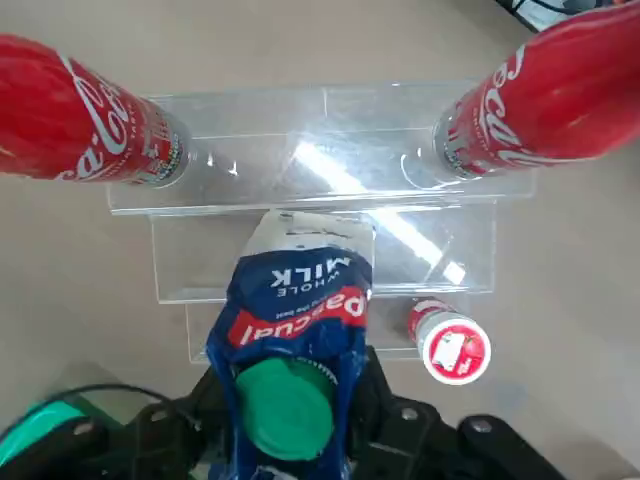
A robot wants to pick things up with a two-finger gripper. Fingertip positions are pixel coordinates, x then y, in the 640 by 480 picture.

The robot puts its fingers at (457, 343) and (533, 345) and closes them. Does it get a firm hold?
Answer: No

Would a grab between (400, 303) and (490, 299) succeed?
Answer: No

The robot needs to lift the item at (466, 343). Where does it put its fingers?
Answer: [[410, 363], [480, 312]]

